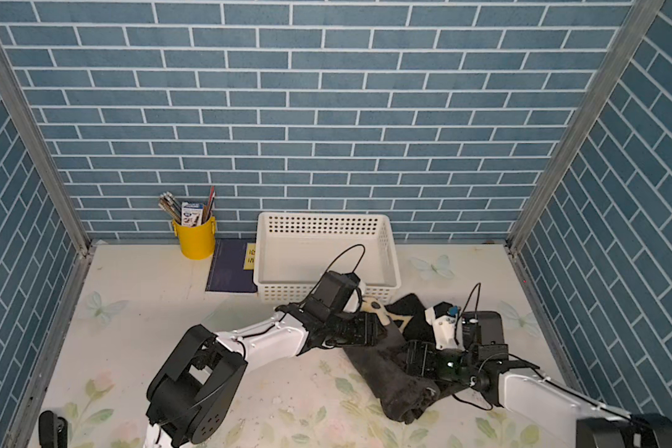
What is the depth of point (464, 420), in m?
0.910
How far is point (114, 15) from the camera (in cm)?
82.8
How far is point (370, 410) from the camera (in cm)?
93.2
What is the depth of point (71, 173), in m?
1.098
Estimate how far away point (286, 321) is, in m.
0.725
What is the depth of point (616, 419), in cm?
49.0
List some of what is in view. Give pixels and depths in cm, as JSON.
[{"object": "yellow metal pencil bucket", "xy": [196, 242], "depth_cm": 116.5}, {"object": "dark blue book", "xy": [229, 253], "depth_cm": 119.7}, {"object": "red pencil", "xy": [212, 194], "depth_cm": 112.9}, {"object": "white blue pencil box", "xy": [192, 213], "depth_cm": 107.2}, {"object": "bundle of pencils", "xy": [166, 201], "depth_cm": 107.4}]
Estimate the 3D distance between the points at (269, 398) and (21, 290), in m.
0.585
